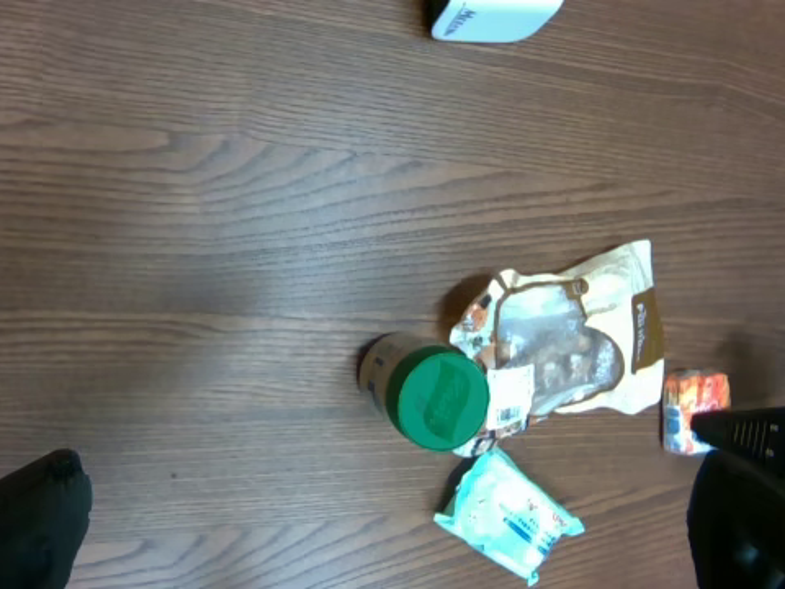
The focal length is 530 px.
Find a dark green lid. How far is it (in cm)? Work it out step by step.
Location: (439, 398)
Edge pixels: (393, 376), (483, 421)
Apparent span = √((483 − 393)² + (421 − 376)²) = 101 px
Actual span ≈ 6.6 cm
Depth = focal length × actual span ÷ apparent span = 530 × 6.6 ÷ 101 = 34.6 cm
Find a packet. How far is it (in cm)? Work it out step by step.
Location: (504, 516)
Edge pixels: (479, 552), (537, 487)
Apparent span = √((537 − 479)² + (552 − 487)²) = 87 px
Actual span ≈ 7.1 cm
Depth = focal length × actual span ÷ apparent span = 530 × 7.1 ÷ 87 = 43.3 cm
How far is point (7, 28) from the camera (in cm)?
32.4
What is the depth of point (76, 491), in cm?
10.3
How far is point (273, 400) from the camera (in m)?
0.392
